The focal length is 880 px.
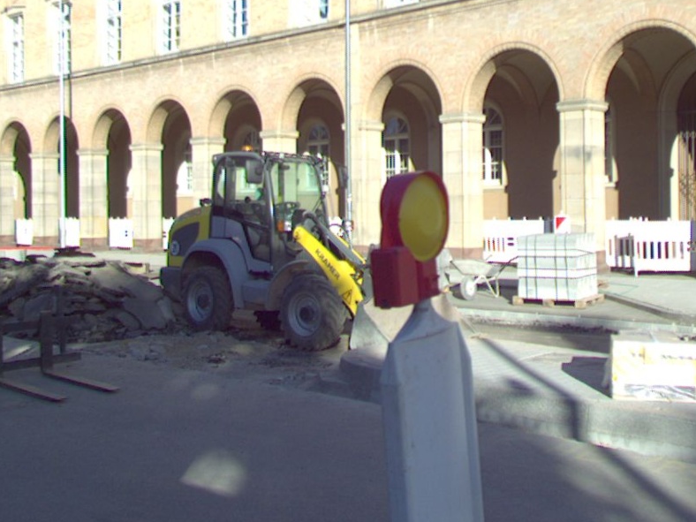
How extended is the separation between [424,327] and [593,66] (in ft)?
28.1

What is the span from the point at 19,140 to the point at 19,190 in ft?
7.20

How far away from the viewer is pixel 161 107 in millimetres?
27113

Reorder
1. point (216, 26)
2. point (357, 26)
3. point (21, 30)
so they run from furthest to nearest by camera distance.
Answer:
point (21, 30) > point (216, 26) > point (357, 26)

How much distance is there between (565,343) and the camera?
11132 millimetres

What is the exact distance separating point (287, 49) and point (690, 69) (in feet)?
33.2

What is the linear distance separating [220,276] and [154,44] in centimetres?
1754

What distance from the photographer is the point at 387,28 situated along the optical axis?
67.5 feet

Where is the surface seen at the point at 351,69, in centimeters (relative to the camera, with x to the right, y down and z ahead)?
(12, -456, 2135)

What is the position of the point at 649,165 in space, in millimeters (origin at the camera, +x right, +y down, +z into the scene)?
(6798, -2084, 19442)

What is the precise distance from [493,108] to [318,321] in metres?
13.6

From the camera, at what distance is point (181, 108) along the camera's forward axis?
26.2 m

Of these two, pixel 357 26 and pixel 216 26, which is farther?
pixel 216 26

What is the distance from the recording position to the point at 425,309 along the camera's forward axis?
1072 centimetres

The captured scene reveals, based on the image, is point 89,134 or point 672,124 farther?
point 89,134

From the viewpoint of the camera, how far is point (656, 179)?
63.5 feet

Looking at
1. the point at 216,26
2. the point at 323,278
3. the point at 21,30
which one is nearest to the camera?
the point at 323,278

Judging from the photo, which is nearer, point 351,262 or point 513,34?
point 351,262

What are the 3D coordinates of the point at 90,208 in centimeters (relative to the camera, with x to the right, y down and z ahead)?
(-856, -176, 2977)

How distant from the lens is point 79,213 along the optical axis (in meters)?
30.0

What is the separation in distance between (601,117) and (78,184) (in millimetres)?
24264

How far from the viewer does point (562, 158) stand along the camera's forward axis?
68.9 ft

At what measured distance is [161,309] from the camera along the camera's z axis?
463 inches
